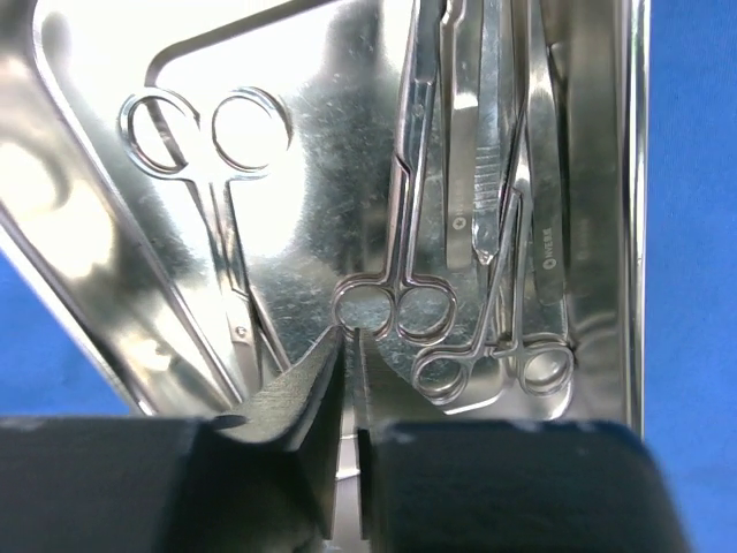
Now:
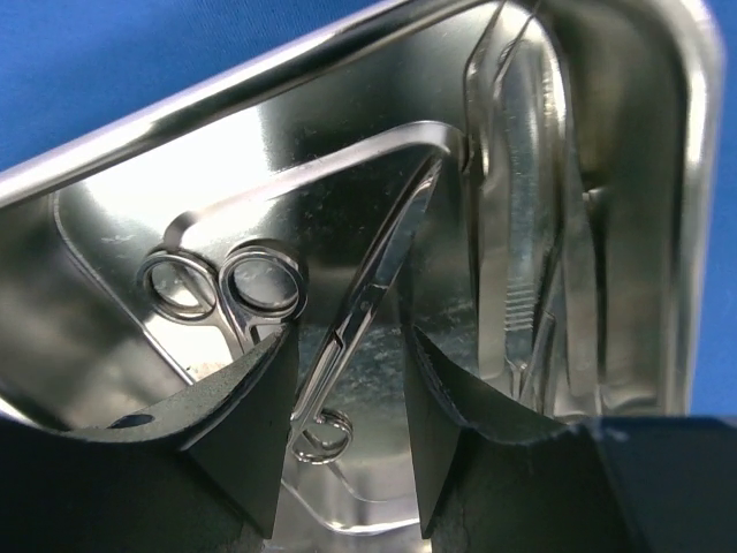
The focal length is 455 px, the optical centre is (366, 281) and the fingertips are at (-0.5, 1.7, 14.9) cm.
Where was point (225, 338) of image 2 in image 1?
[199, 196]
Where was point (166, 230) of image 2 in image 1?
[148, 69]
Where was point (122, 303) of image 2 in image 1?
[97, 152]
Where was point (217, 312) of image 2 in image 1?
[192, 166]
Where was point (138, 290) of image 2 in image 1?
[117, 136]
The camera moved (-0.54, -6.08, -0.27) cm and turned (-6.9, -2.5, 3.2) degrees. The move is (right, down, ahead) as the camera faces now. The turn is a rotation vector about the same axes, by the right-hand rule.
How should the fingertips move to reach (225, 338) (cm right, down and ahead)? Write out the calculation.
In image 1: (199, 196)
Lens distortion: small
With the camera's turn undone = (199, 196) rotated by (6.9, 2.5, -3.2) degrees = (211, 149)
Shift in y = 149 − 338 = -189 px
Pixels from centre = 149 − 281 = -132 px
Depth = (focal length × move down − pixels from centre × move ahead) / shift = (455 × (-6.08) − (-132) × (-0.27)) / (-189) = (-2766.4 − 35.64) / (-189) = -2802.04 / (-189) = 14.8 cm
Right of the camera = (x − centre x) × depth / focal length = (225 − 366) × 14.8 / 455 = -4.6 cm
Down from the camera = (y − centre y) × depth / focal length = (338 − 281) × 14.8 / 455 = 1.9 cm
Offset = (right, down, depth) − fingertips = (-4.6, 1.9, 14.8) − (-0.5, 1.7, 14.9) = (-4.1, 0.2, -0.1) cm
Between the fingers? maybe
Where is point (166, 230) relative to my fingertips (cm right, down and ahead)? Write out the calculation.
In image 1: (148, 69)
Lens distortion: small
With the camera's turn undone = (148, 69) rotated by (6.9, 2.5, -3.2) degrees = (145, 16)
Shift in y = 16 − 230 = -214 px
Pixels from centre = 16 − 281 = -265 px
Depth = (focal length × move down − pixels from centre × move ahead) / shift = (455 × (-6.08) − (-265) × (-0.27)) / (-214) = (-2766.4 − 71.55) / (-214) = -2837.95 / (-214) = 13.3 cm
Right of the camera = (x − centre x) × depth / focal length = (166 − 366) × 13.3 / 455 = -5.8 cm
Down from the camera = (y − centre y) × depth / focal length = (230 − 281) × 13.3 / 455 = -1.5 cm
Offset = (right, down, depth) − fingertips = (-5.8, -1.5, 13.3) − (-0.5, 1.7, 14.9) = (-5.3, -3.2, -1.6) cm
Between the fingers? no
